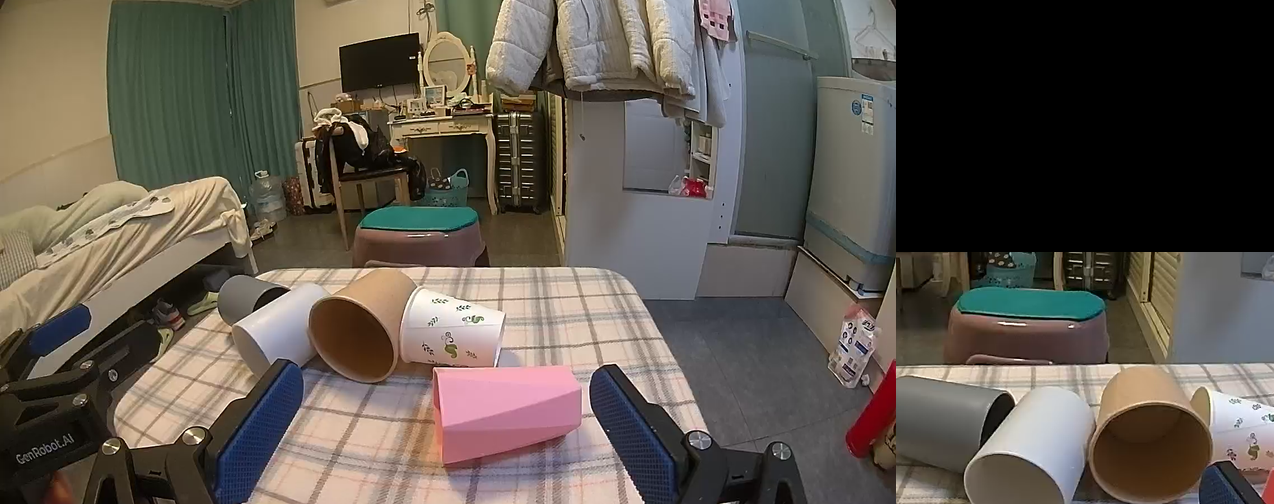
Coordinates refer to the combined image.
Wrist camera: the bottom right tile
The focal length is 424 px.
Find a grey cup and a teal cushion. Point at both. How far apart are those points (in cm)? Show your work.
Grey cup: pixel (935, 423), depth ≈ 30.8 cm
Teal cushion: pixel (1031, 303), depth ≈ 88.4 cm
Gap in the image plane ≈ 16.2 cm
Depth gap = 88.4 − 30.8 = 57.6 cm
Straight-line distance = √(gap in the image plane² + depth gap²) = √(16.2² + 57.6²) = 59.8 cm
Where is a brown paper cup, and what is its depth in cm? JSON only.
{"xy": [1148, 440], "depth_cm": 35.2}
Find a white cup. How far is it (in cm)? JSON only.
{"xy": [1032, 468], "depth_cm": 24.6}
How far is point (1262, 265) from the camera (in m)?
1.225
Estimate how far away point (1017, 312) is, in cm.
83.8
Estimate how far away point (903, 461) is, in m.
0.345
